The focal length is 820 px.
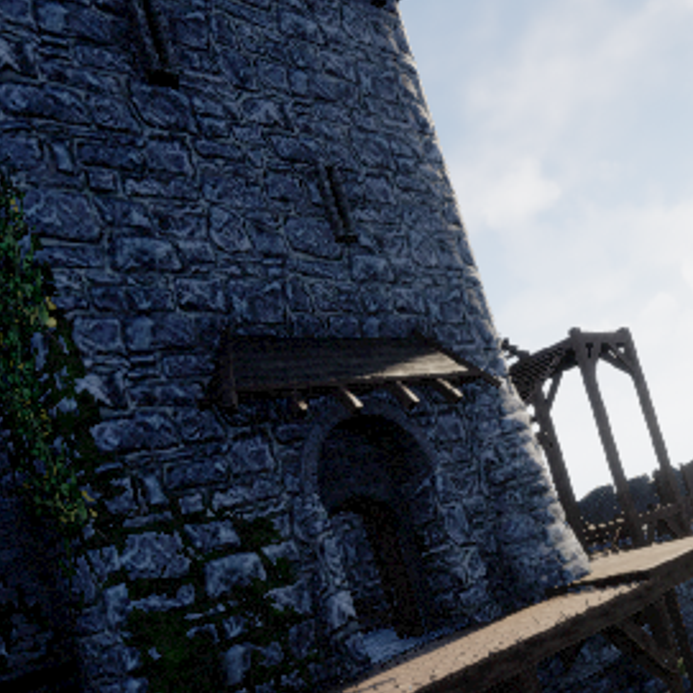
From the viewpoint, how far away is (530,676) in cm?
1069

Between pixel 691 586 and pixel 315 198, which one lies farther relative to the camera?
pixel 691 586

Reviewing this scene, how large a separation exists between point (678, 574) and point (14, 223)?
39.9ft

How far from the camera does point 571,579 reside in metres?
15.4

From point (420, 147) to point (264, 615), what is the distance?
1106cm

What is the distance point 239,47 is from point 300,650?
10.7 meters

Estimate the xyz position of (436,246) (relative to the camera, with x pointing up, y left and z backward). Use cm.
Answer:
(194, -194, -1776)

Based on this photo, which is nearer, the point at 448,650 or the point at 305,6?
the point at 448,650

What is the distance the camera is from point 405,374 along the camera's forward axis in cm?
1475

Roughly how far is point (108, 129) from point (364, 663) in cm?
903

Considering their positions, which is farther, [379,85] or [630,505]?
[630,505]

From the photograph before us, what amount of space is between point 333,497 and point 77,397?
494 centimetres

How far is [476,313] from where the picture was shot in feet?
58.5

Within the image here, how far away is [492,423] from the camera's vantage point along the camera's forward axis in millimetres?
16588

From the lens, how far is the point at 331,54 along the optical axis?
17836 millimetres

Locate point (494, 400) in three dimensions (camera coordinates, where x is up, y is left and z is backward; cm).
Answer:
(-118, -313, -1697)

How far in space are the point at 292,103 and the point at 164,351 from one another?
624 centimetres

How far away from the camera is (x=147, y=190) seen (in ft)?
44.5

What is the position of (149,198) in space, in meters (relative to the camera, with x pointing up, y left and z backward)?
(2.12, 2.95, -13.53)

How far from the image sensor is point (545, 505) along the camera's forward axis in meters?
16.5

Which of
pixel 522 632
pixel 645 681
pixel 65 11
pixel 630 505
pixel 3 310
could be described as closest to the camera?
pixel 522 632

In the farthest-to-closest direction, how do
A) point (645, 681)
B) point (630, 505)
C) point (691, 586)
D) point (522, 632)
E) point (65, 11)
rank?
point (691, 586), point (630, 505), point (645, 681), point (65, 11), point (522, 632)

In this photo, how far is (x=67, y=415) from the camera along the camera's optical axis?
1153cm
